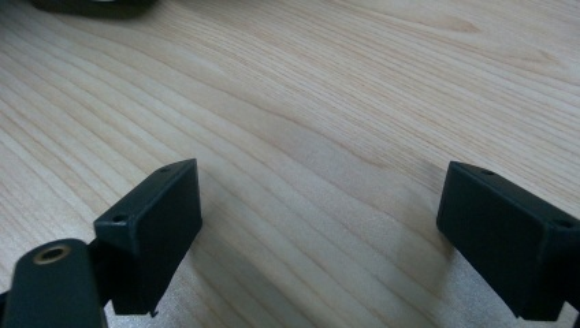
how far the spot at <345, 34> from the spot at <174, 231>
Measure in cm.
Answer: 11.9 cm.
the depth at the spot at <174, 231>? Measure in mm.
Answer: 73 mm.
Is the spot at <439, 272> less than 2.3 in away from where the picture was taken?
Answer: No.
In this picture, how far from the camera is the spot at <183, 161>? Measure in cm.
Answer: 8.3 cm.
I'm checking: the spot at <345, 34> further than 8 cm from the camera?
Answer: Yes.
